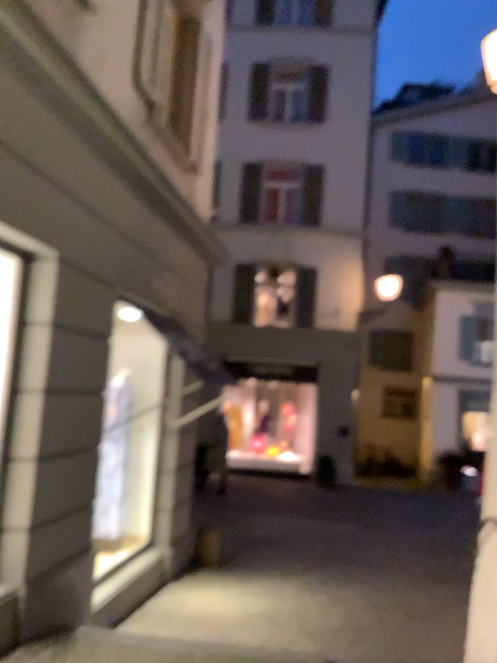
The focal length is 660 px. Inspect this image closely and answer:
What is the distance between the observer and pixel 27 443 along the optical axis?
3990 mm

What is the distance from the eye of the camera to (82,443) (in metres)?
4.42

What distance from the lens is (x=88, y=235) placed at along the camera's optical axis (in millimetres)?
4394

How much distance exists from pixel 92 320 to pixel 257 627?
7.40ft

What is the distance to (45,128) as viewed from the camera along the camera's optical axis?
3.65 meters

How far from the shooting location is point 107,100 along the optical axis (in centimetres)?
458

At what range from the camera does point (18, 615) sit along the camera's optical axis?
3849 millimetres

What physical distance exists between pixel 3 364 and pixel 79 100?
1.65m

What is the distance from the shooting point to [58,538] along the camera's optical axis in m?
4.21

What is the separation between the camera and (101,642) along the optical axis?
384 cm

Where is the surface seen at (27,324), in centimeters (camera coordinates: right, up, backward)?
(-134, 5, -406)

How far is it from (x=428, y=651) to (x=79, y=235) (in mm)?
3366

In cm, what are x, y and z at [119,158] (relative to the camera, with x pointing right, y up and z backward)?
(-92, 124, -473)

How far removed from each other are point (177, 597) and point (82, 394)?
1.67 meters

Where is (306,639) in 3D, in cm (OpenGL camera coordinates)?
(35, -188, -410)

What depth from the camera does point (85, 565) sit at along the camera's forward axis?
14.5 feet
